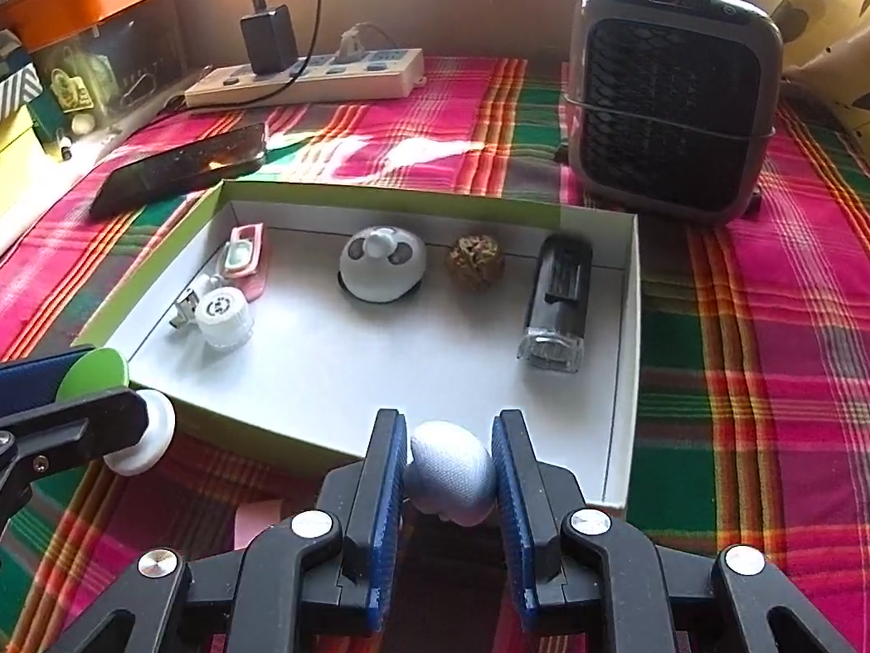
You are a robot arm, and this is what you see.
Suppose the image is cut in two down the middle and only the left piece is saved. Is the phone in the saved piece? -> yes
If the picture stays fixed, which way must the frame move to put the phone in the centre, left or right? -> left
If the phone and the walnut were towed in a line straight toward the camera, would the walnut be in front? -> yes
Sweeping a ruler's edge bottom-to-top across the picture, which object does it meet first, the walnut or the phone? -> the walnut
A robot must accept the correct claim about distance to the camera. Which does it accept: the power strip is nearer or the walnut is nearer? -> the walnut is nearer
